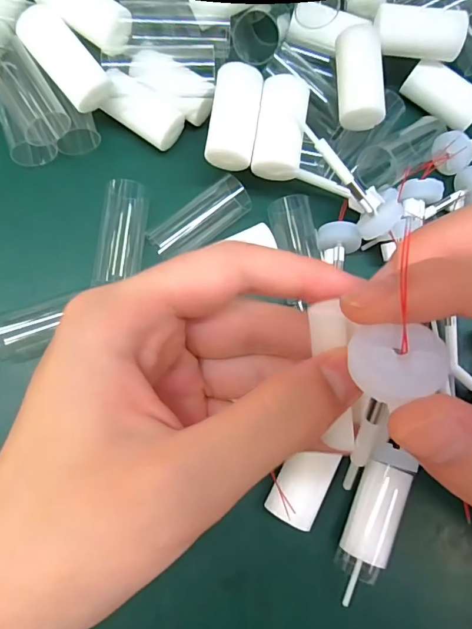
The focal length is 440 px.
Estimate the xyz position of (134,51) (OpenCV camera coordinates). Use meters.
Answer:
(-0.049, -0.126, 0.209)

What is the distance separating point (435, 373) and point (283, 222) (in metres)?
0.129

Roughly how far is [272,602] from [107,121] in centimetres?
23.7

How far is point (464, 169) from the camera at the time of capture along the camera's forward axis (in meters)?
0.217

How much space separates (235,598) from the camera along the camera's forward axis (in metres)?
0.193

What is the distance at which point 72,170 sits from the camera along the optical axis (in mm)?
223

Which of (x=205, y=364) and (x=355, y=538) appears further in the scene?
(x=355, y=538)

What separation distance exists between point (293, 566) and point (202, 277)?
0.500 ft

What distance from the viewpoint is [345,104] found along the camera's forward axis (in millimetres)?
197

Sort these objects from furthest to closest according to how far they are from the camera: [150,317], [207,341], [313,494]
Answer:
[313,494] → [207,341] → [150,317]

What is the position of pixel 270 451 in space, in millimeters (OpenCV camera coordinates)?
(8, 30, 97)

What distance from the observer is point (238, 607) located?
0.192m

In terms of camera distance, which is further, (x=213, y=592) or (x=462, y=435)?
(x=213, y=592)

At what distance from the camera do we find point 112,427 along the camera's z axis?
0.103m

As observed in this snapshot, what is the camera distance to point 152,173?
0.735 feet

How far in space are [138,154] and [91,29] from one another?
55mm

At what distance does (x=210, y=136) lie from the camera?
7.40 inches

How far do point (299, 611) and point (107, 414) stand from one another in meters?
0.153

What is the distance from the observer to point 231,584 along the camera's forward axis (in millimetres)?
195

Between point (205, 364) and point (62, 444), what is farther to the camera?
point (205, 364)

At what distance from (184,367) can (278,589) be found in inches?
5.06

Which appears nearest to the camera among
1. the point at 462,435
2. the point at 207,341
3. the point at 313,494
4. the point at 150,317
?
the point at 462,435

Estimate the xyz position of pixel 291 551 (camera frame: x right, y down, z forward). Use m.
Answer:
(0.025, 0.108, 0.199)
